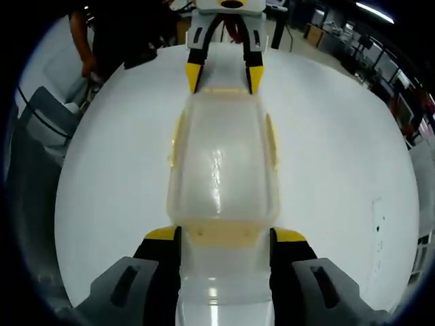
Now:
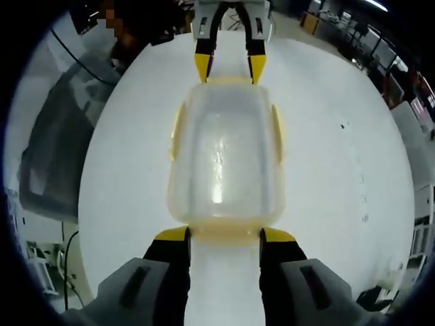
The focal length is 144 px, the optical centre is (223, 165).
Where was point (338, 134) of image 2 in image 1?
[369, 246]
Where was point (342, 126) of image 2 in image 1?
[376, 227]
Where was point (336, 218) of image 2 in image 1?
out of view
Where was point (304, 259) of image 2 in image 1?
on the gripper
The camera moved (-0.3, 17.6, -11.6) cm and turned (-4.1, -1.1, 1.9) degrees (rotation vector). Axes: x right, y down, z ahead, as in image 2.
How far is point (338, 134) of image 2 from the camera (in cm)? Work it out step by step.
In image 1: (369, 246)
Lens distortion: too large to triangulate
Depth by eye ≈ 22.3 cm
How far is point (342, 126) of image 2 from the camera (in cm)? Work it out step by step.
In image 1: (376, 227)
Lens distortion: too large to triangulate
Depth by eye ≈ 23.1 cm
